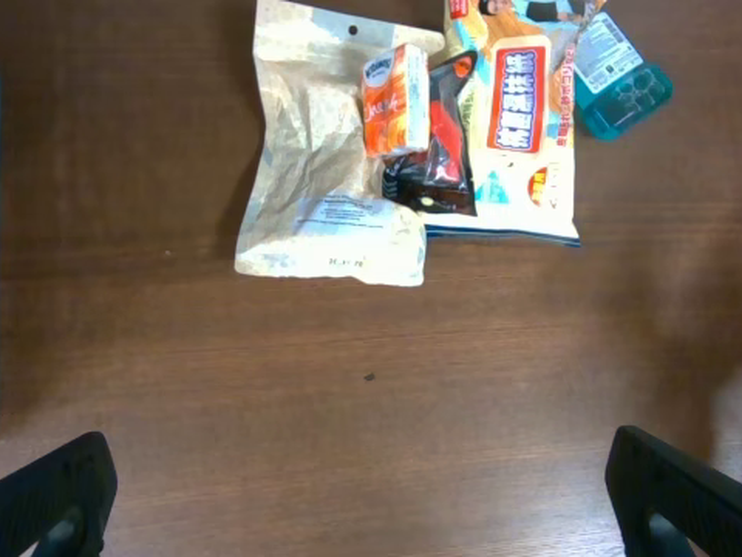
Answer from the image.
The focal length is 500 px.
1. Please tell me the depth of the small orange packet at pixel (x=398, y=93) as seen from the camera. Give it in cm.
36.7 cm
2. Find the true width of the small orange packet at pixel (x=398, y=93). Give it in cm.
5.2 cm
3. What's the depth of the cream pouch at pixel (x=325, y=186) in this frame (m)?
0.389 m
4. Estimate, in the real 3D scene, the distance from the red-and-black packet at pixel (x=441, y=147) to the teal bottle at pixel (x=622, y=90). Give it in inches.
6.7 in
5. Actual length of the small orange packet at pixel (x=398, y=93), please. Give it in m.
0.076 m
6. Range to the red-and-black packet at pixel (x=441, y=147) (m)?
0.393 m
